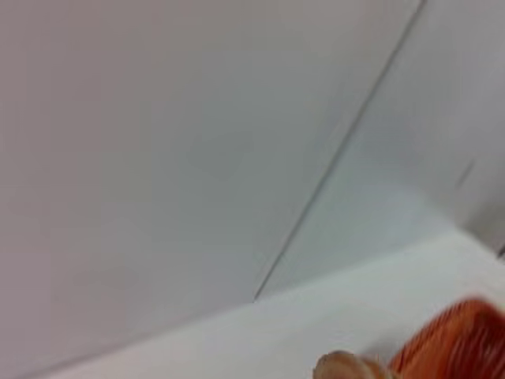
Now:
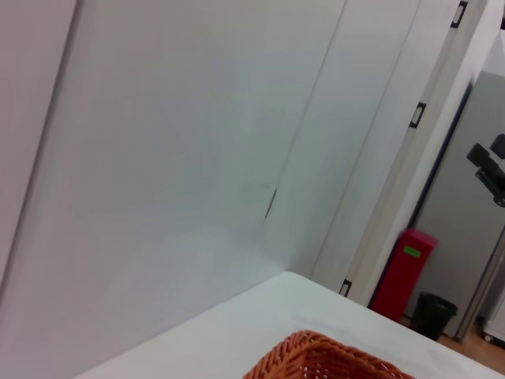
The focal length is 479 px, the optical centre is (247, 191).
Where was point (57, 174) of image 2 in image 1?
[348, 152]
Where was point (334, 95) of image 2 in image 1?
out of view
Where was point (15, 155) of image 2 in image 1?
[335, 144]
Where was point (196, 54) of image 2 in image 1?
[452, 68]
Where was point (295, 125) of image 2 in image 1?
out of view
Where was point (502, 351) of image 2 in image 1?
out of view
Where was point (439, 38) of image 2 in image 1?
out of view
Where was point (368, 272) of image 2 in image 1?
out of view
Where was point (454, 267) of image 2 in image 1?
out of view
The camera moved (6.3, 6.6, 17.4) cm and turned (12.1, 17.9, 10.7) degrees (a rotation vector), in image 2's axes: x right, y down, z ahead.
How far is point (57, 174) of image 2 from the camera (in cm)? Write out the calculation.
Same point in image 1: (348, 152)
Lens distortion: small
With the camera's turn undone = (348, 152) rotated by (-12.1, -17.9, -10.7) degrees = (198, 250)
Shift in x = 198 - 57 = 141 px
Pixels from centre = 198 - 247 = -49 px
Depth = (focal length * move right - pixels from centre * move ahead) / shift = (479 * 6.3 - (-49) * 17.4) / 141 = (3017.7 - (-852.6)) / 141 = 3870.3 / 141 = 27.4 cm
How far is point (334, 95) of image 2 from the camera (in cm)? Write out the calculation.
Same point in image 1: out of view, so can't triangulate
Depth: about 65.4 cm
